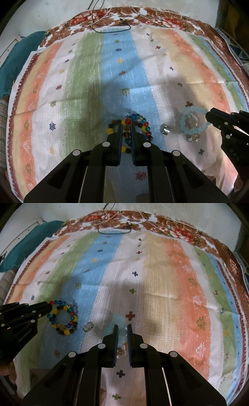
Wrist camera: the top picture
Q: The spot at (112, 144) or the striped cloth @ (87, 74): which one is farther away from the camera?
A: The striped cloth @ (87, 74)
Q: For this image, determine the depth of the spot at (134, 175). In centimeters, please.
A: Approx. 13.4cm
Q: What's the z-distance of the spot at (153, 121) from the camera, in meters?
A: Approx. 0.178m
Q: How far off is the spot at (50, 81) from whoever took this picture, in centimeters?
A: Approx. 22.7cm
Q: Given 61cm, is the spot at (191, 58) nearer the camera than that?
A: Yes
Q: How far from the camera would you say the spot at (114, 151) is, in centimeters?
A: Approx. 7.2cm
